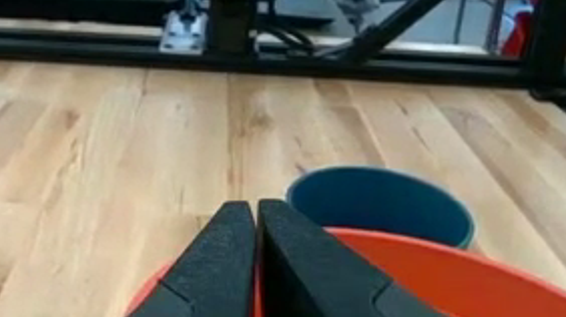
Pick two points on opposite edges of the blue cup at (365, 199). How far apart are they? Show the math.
Real size ≈ 7.8 cm
Edges: (290, 187), (471, 216)
Apparent size = √((471 − 290)² + (216 − 187)²) = 183 px
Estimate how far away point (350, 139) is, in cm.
60.1
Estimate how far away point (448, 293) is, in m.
0.22
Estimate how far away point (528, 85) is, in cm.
76.1
